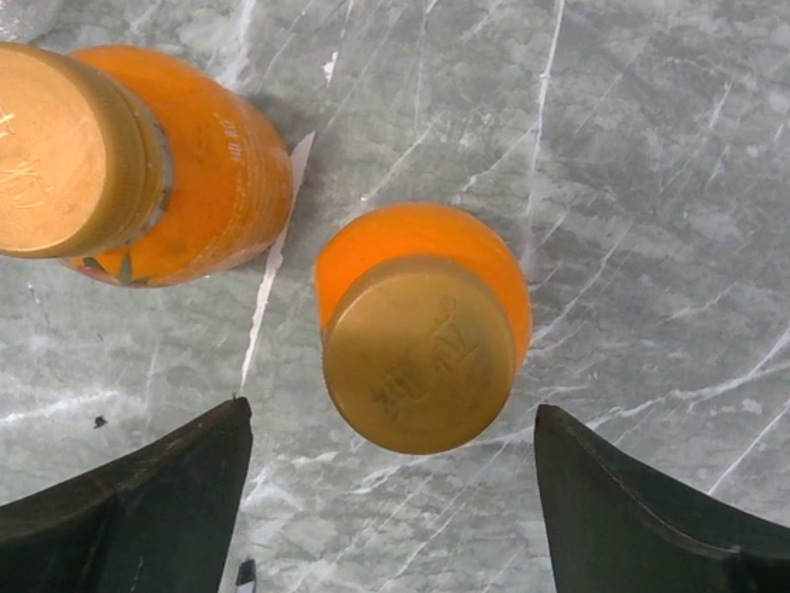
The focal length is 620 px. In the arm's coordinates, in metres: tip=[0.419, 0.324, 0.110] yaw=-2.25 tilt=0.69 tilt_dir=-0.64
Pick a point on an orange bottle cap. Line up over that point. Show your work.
Orange bottle cap: at (421, 363)
Going straight down, the gripper lands at: (389, 415)
Offset right in the picture ≈ 0.008 m
Offset up in the picture ≈ 0.018 m
Picture right, in the arm's axes = (cos(yaw), sin(yaw)) = (cos(-2.25), sin(-2.25)) = (-0.628, -0.778)
Picture up, in the arm's axes = (-sin(yaw), cos(yaw)) = (0.778, -0.628)
Move = offset right × picture right + offset up × picture up = 0.008 × (-0.628, -0.778) + 0.018 × (0.778, -0.628) = (0.009, -0.018) m
Target = tip + move = (0.419, 0.324) + (0.009, -0.018) = (0.428, 0.306) m
Length of the move = √(0.009² + (-0.018)²) = 0.02012 m
Lined up before the move (within 0.02 m)? 0.02012 ≥ 0.02, so no
